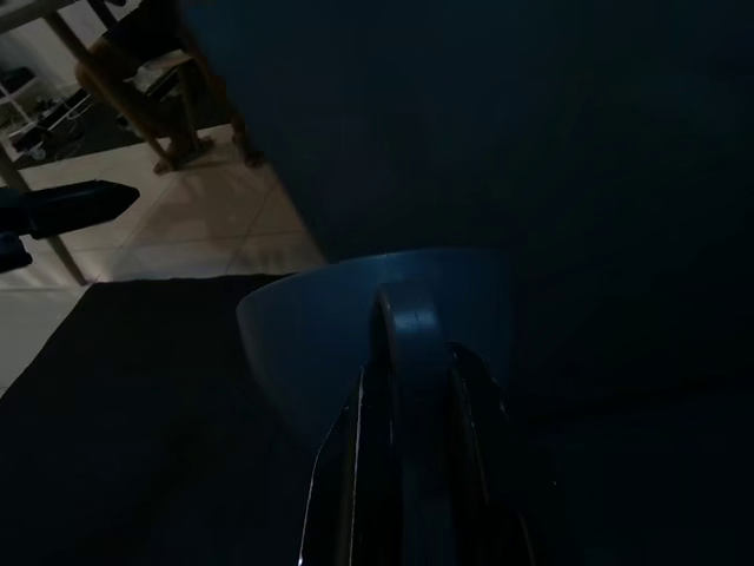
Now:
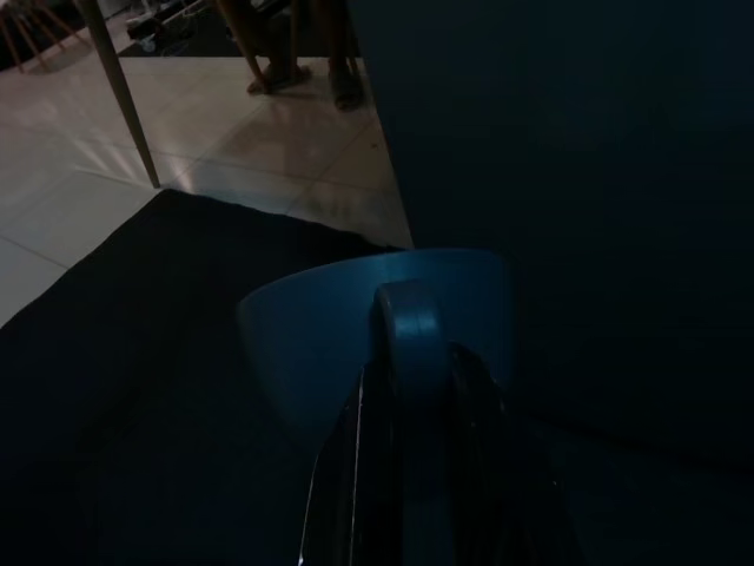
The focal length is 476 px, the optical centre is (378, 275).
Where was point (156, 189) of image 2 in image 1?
[83, 286]
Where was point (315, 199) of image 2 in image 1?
[248, 254]
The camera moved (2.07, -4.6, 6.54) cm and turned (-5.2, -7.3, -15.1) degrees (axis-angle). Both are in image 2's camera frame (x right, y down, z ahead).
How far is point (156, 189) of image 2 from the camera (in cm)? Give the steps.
In image 1: (83, 286)
Lens distortion: small
Corrected for the turn = (83, 286) rotated by (5.2, 7.3, 15.1) degrees = (171, 179)
Shift in x = 171 - 156 = 15 px
Pixels from centre = 171 - 378 = -207 px
Depth = (focal length * move right - pixels from centre * move ahead) / shift = (476 * 2.07 - (-207) * 6.54) / 15 = (985.32 - (-1353.78)) / 15 = 2339.1 / 15 = 155.9 cm
